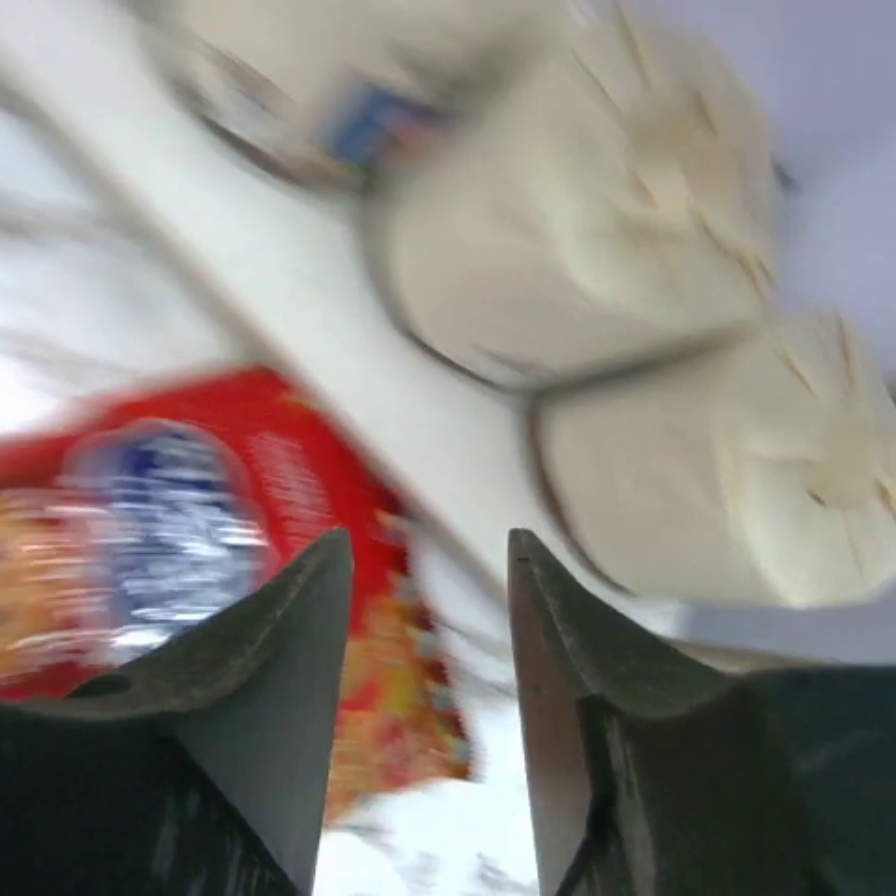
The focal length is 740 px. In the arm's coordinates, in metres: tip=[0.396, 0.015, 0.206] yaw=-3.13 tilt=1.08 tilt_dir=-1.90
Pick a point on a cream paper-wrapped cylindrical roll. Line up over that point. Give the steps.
Cream paper-wrapped cylindrical roll: at (736, 475)
Spot straight below the gripper: (238, 545)
Gap right in the image ≈ 0.132 m
Gap up in the image ≈ 0.020 m
Image right, in the arm's axes = (cos(yaw), sin(yaw)) = (cos(-3.13), sin(-3.13)) = (-1.000, -0.012)
Image up, in the arm's axes = (-sin(yaw), cos(yaw)) = (0.012, -1.000)
Move = gap right × image right + gap up × image up = 0.132 × (-1.000, -0.012) + 0.020 × (0.012, -1.000) = (-0.132, -0.022) m
New position = tip + move = (0.396, 0.015) + (-0.132, -0.022) = (0.264, -0.007) m
Length of the move = √((-0.132)² + (-0.022)²) = 0.134 m
Already lined up (within 0.02 m)? 0.134 ≥ 0.02, so no
